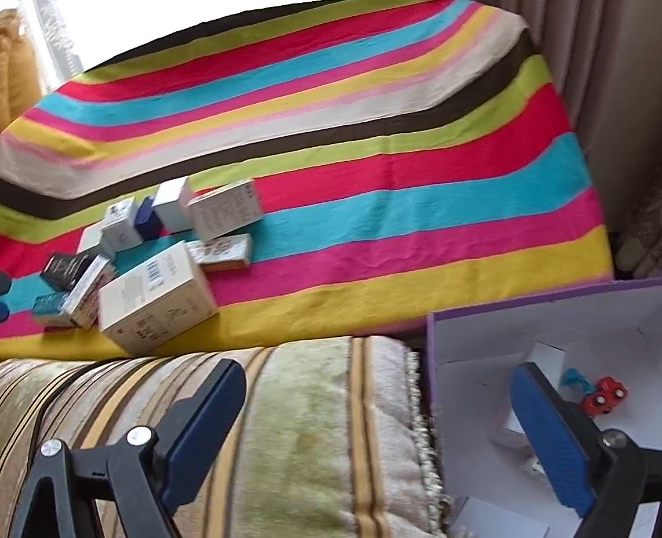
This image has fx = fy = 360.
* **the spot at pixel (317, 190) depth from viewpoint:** 0.378m.
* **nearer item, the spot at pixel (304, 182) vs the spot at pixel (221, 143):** The spot at pixel (304, 182).
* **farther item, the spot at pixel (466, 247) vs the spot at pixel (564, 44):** The spot at pixel (564, 44).
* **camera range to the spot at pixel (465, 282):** 0.283m.
